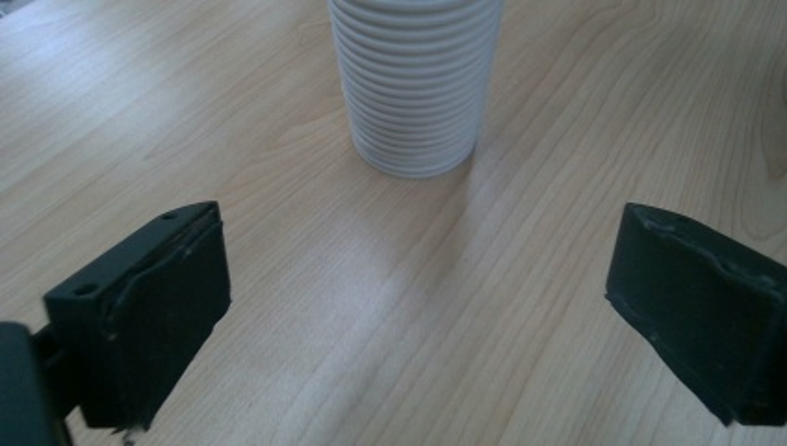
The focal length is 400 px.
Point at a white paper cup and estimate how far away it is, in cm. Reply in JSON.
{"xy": [414, 45], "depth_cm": 14.8}
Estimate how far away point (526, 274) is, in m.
0.19
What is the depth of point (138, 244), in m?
0.07
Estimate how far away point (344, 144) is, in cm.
23.2
